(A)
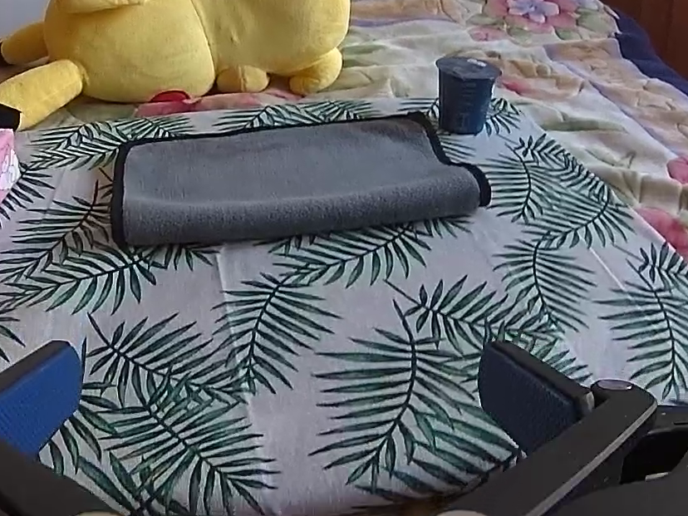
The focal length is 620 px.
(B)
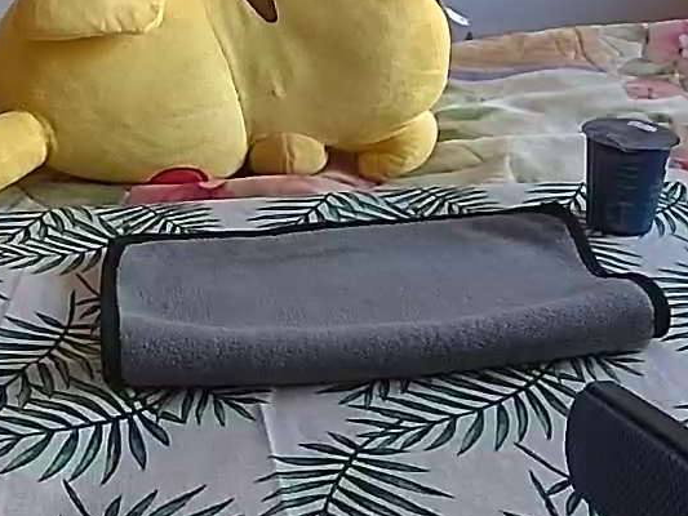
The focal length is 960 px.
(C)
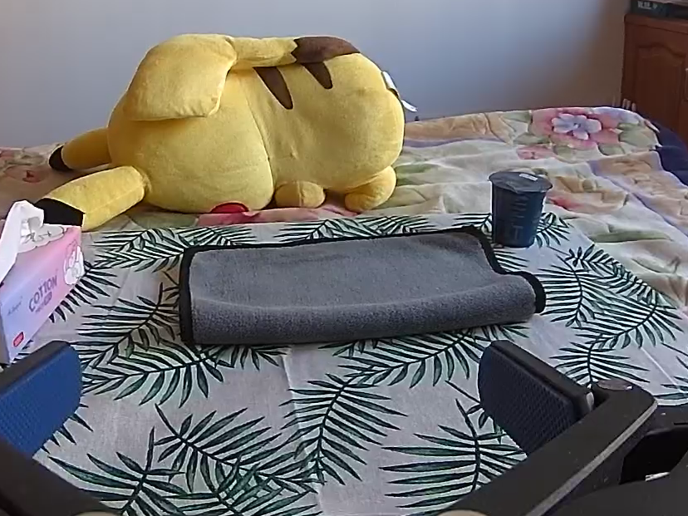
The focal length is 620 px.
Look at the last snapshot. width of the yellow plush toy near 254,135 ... 21.1 cm.
